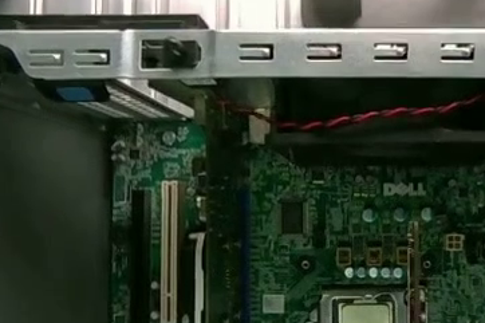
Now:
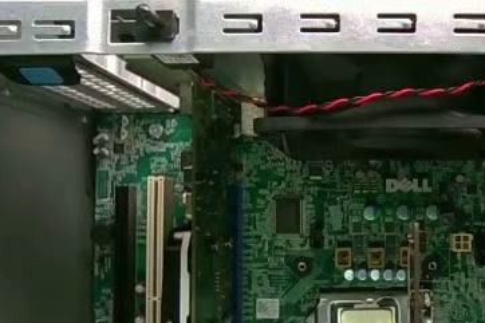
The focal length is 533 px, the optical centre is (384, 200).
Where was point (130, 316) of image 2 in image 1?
[146, 311]
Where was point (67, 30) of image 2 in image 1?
[104, 57]
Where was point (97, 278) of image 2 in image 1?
[114, 275]
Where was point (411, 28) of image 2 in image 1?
[404, 56]
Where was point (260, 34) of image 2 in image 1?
[272, 61]
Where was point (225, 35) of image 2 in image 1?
[241, 62]
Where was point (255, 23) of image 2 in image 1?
[267, 51]
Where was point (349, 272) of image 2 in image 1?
[349, 270]
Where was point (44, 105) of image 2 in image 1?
[67, 115]
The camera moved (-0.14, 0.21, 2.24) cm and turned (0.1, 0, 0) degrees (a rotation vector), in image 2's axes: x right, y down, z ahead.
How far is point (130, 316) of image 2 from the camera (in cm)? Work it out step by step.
Same point in image 1: (146, 311)
Lens distortion: small
With the camera's turn undone = (146, 311) rotated by (-0.1, 0, 0) degrees = (146, 312)
Parallax in x = 146 - 130 = 16 px
Pixels from centre = 146 - 384 = -238 px
Depth = (focal length * move right - pixels from centre * move ahead) / parallax = (533 * (-0.14) - (-238) * 2.24) / 16 = (-74.62 - (-533.12)) / 16 = 458.5 / 16 = 28.7 cm
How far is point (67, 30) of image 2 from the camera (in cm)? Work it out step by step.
Same point in image 1: (104, 57)
Lens distortion: small
With the camera's turn undone = (104, 57) rotated by (-0.1, 0, 0) degrees = (104, 58)
Parallax in x = 104 - 67 = 37 px
Pixels from centre = 104 - 384 = -280 px
Depth = (focal length * move right - pixels from centre * move ahead) / parallax = (533 * (-0.14) - (-280) * 2.24) / 37 = (-74.62 - (-627.2)) / 37 = 552.58 / 37 = 14.9 cm
